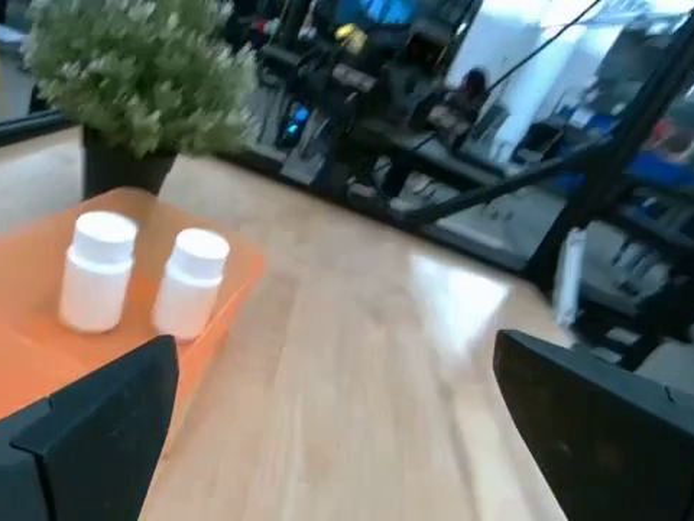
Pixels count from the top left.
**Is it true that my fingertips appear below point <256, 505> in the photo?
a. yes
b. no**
b

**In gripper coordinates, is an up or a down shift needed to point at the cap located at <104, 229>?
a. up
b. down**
b

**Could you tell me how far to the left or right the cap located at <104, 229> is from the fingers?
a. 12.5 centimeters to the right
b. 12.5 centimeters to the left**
b

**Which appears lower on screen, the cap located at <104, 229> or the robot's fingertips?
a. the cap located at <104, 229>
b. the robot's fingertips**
b

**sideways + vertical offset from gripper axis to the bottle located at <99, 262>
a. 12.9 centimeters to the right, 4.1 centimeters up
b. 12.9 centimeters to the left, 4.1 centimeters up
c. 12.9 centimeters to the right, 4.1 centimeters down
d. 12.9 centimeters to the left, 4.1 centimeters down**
d

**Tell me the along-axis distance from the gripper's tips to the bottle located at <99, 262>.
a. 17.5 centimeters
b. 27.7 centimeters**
a

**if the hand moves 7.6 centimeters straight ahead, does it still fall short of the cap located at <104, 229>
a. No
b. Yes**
b

